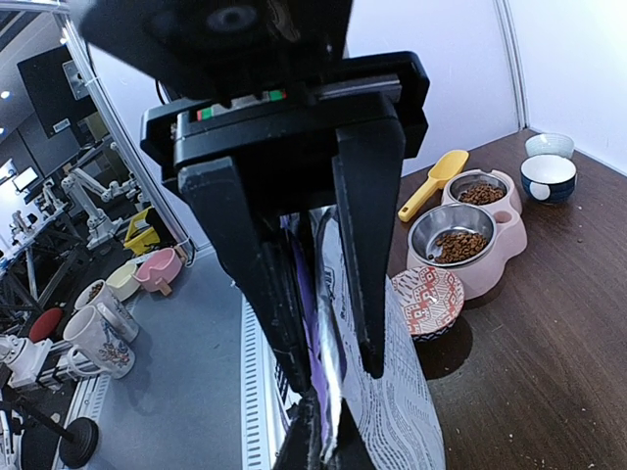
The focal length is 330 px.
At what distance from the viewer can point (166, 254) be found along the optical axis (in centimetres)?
82.2

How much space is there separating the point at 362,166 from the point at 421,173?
2.427ft

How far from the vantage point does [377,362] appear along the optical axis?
0.10 metres

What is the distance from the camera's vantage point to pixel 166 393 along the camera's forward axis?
48.9 centimetres

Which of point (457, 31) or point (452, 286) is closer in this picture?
point (452, 286)

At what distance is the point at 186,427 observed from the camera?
16.55 inches

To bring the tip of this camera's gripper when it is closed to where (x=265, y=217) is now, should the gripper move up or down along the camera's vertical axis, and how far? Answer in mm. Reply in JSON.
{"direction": "up", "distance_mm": 60}

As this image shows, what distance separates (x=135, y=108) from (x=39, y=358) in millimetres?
715

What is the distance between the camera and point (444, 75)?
0.74 meters

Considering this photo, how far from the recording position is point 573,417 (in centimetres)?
24.7

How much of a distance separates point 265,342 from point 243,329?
6.2cm

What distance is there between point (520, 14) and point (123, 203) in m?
1.54

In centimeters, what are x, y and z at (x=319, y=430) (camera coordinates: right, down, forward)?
(0.0, 4.8, 7.2)

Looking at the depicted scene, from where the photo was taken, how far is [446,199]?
22.43 inches

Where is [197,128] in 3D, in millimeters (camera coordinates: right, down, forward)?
(-39, -33, 99)

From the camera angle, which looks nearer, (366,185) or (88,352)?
(366,185)

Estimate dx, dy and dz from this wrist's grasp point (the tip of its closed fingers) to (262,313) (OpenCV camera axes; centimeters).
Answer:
(-1.8, -3.0, 0.5)

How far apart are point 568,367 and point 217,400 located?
0.48m

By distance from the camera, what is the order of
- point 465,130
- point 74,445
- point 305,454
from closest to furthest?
point 305,454
point 74,445
point 465,130

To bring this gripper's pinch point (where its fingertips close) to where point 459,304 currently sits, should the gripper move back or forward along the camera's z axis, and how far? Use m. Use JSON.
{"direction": "forward", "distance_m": 0.292}

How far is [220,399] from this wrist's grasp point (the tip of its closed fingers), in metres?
0.43

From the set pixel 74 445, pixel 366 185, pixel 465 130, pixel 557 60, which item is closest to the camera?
pixel 366 185

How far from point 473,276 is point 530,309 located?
0.10m

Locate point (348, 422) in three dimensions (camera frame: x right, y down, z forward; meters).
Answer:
(0.007, 0.047, 0.074)

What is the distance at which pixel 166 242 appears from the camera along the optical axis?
0.94 m

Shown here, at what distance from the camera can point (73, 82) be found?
66.1 centimetres

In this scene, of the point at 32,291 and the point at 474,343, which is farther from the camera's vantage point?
the point at 32,291
